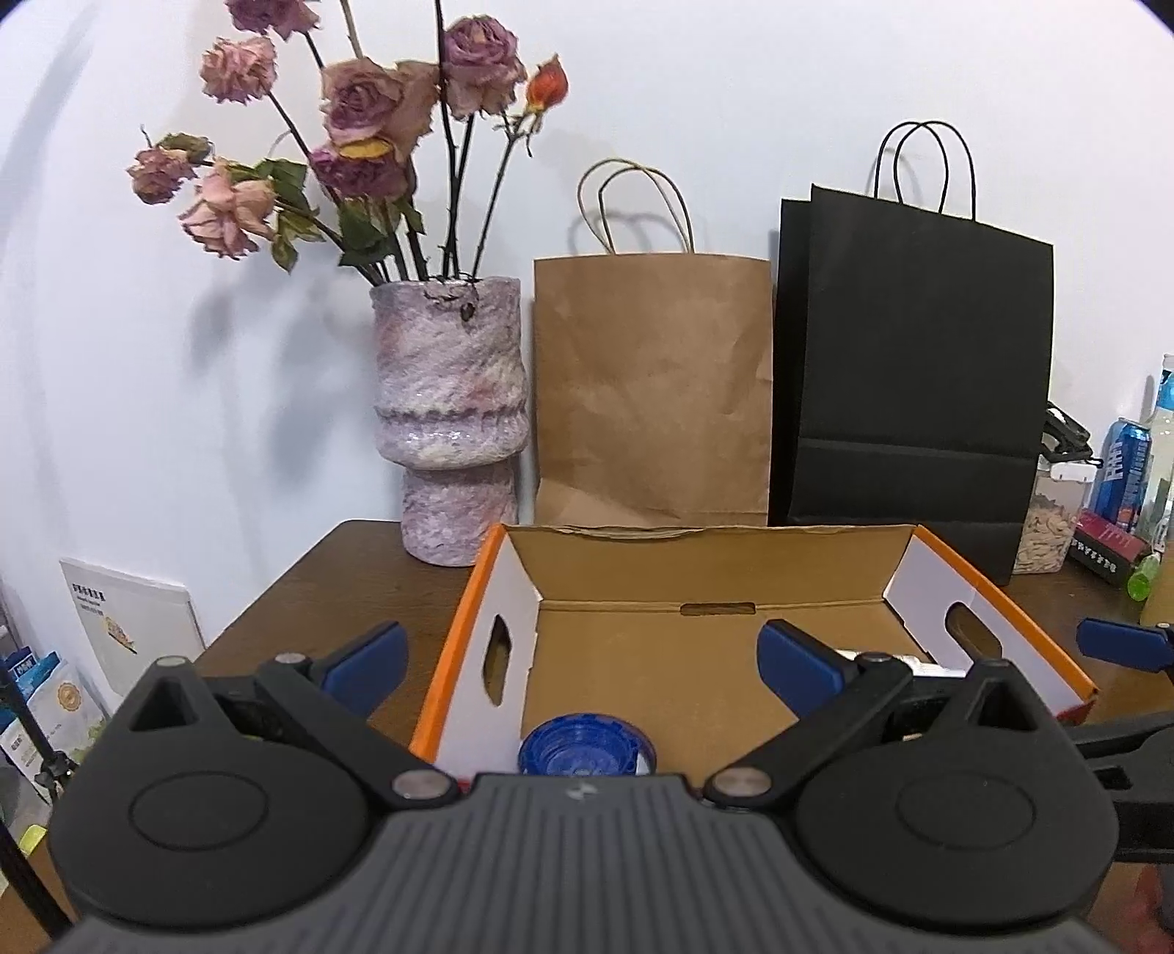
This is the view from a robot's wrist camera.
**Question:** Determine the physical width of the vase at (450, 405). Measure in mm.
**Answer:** Somewhere near 126 millimeters.

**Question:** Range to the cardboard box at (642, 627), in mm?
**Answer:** It's about 384 millimeters away.

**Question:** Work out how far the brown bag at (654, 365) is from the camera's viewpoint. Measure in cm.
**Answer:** Estimated at 44.4 centimeters.

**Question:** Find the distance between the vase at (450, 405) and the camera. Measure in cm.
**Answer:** Roughly 40.3 centimeters.

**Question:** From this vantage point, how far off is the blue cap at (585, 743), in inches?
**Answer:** 9.9 inches from the camera.

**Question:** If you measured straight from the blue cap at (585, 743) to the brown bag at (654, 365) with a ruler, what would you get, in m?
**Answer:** About 0.304 meters.

